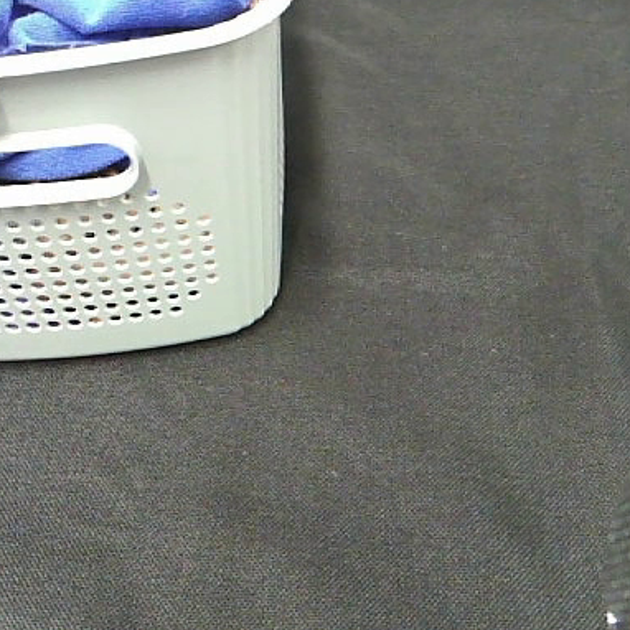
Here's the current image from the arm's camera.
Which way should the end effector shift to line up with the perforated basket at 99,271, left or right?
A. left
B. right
A.
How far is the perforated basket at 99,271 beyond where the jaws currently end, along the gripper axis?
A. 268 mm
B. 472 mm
A.
